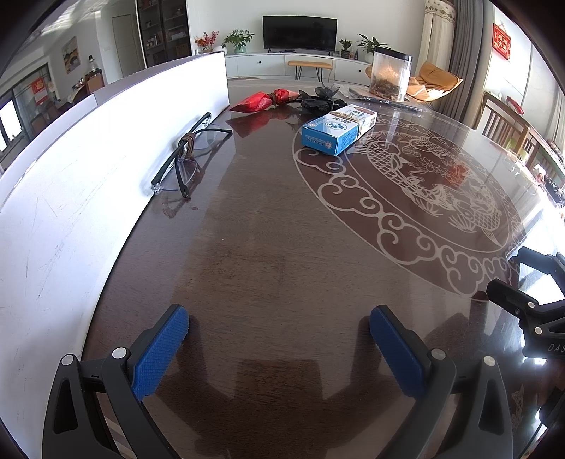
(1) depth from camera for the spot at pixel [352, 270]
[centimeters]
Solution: 13.0 centimeters
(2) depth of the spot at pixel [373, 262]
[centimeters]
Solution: 13.3 centimeters
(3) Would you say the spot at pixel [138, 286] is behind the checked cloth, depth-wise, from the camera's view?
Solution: I don't see a checked cloth.
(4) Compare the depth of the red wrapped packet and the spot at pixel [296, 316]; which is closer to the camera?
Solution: The spot at pixel [296, 316]
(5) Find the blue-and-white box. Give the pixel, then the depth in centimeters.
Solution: [337, 129], 19.3 centimeters
